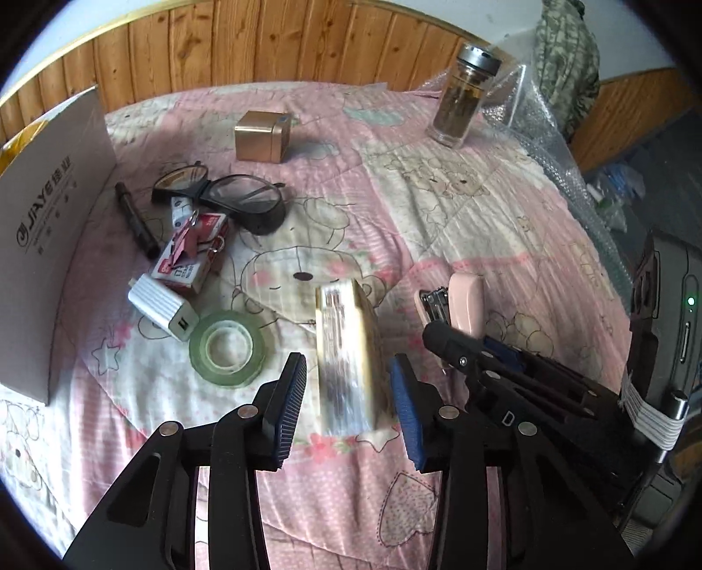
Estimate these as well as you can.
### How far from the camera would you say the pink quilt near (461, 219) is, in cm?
26.9

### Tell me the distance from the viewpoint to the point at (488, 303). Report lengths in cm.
21.3

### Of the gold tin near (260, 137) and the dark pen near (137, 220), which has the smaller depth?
dark pen

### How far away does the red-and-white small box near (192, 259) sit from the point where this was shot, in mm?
164

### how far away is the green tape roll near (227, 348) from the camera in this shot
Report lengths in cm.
15.4

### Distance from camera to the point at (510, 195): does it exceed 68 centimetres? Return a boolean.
False

